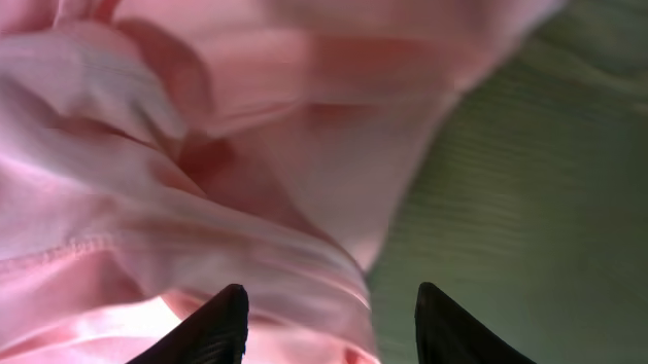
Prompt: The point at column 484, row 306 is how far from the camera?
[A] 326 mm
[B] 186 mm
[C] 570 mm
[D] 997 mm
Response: B

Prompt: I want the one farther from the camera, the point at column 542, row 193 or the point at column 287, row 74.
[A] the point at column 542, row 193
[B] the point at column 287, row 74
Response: A

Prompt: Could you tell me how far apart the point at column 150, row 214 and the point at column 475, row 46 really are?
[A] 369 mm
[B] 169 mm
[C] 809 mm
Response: B

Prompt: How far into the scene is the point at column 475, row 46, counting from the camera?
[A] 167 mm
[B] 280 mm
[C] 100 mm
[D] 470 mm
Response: A

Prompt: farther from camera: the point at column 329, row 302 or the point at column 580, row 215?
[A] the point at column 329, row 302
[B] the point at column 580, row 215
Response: B

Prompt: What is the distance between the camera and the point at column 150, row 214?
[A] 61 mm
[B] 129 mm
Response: B

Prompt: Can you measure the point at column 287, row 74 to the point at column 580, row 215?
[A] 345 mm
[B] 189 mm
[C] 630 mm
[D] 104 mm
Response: B

